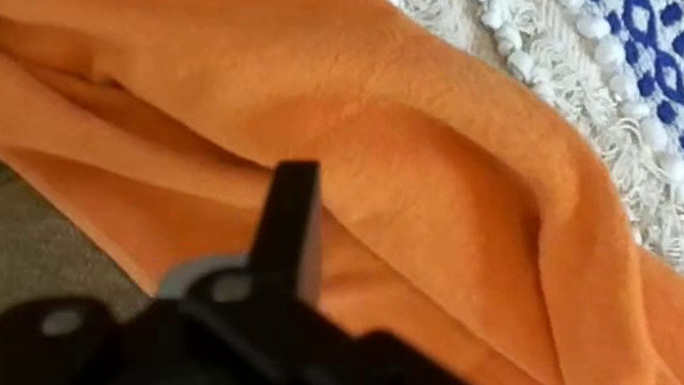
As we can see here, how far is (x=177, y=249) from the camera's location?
52.7 centimetres

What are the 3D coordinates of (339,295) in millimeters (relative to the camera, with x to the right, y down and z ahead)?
(-1, 53, 500)

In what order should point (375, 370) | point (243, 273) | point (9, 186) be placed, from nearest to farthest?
point (375, 370)
point (243, 273)
point (9, 186)

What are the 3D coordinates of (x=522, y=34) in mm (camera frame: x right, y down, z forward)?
(96, -85, 492)

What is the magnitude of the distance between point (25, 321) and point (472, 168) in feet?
1.18

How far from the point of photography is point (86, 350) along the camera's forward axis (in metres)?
0.11

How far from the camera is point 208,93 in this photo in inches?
18.39

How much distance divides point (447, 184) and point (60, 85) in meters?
0.23

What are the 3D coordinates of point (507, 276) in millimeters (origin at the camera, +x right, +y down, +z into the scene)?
(81, 41, 464)

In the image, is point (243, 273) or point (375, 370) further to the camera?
point (243, 273)

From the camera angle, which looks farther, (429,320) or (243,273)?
(429,320)

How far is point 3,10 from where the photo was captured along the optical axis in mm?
529

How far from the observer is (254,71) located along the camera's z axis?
0.45 metres

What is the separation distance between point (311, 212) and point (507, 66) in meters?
0.36

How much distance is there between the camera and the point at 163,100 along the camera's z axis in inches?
19.11

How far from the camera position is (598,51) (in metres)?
0.52

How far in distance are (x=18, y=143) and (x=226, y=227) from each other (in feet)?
0.41

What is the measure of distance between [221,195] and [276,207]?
0.37 m

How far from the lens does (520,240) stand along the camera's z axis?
18.22 inches

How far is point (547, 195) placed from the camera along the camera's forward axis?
1.425ft

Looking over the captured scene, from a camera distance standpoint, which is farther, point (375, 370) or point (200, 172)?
point (200, 172)

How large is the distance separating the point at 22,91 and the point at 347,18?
0.19 m

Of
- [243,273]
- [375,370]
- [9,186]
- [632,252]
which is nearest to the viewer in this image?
[375,370]
